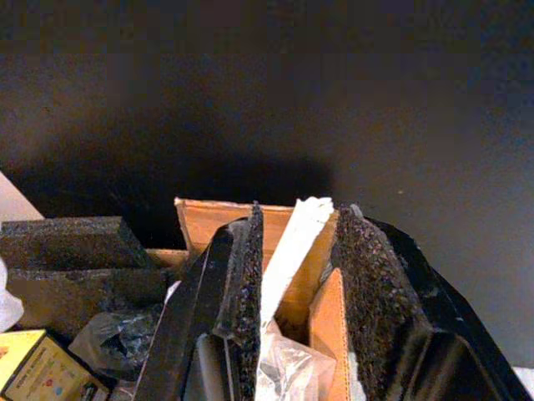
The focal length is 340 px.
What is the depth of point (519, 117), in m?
0.256
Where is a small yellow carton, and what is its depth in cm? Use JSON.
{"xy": [37, 371], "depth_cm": 38.2}
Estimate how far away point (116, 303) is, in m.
0.375
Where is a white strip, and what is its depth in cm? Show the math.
Location: (310, 216)
Opposite edges: (275, 250), (300, 265)
Size in pixels = √((300 - 275)² + (265 - 250)²) = 29 px
Real size ≈ 2.5 cm
Distance from the camera = focal length · real size / size in pixels = 340 · 2.5 / 29 = 29.3 cm
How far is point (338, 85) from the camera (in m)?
0.250
